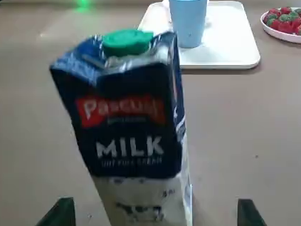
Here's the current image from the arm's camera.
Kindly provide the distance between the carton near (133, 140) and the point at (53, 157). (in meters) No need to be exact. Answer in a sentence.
A straight line from the carton near (133, 140) to the point at (53, 157) would be 0.23 meters long.
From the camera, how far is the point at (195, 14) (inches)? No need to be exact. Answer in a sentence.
Along the camera's viewing axis, the point at (195, 14) is 21 inches out.
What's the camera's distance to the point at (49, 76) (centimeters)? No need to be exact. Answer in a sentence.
In camera coordinates, the point at (49, 76) has a depth of 54 centimeters.
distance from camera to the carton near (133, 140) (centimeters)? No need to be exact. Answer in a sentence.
The range from the camera to the carton near (133, 140) is 18 centimeters.
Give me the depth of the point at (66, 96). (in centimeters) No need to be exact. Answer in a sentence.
The z-distance from the camera to the point at (66, 96) is 16 centimeters.
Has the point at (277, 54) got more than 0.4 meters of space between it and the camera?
yes
